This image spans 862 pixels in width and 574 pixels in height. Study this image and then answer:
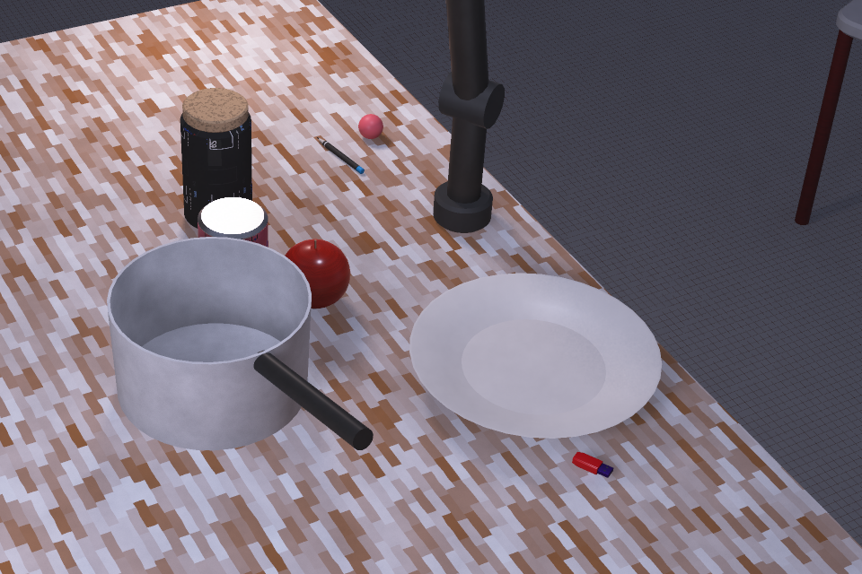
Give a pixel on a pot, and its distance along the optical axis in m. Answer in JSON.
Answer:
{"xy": [214, 323], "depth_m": 1.807}

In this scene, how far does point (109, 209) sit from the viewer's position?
1.963 m

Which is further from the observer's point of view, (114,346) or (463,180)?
(463,180)

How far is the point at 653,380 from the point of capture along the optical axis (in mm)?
1744

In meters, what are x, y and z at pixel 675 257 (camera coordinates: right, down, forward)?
(0.467, -0.056, 3.230)

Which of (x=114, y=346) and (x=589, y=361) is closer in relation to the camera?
(x=114, y=346)

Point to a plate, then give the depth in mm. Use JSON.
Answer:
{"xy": [535, 355], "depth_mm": 1794}

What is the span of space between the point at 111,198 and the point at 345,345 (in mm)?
376

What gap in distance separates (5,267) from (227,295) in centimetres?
27.0

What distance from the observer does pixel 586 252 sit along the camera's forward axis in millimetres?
3227

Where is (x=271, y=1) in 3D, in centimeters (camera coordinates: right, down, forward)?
(-22.3, -40.0, 236.7)

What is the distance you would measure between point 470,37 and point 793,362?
141.6 cm

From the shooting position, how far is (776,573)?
1575 millimetres

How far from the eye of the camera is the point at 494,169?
343.1cm

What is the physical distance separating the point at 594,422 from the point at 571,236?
5.217 feet

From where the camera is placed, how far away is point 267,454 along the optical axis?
166.1 cm

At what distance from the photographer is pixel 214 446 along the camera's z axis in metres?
1.657

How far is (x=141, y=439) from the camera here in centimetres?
166.7
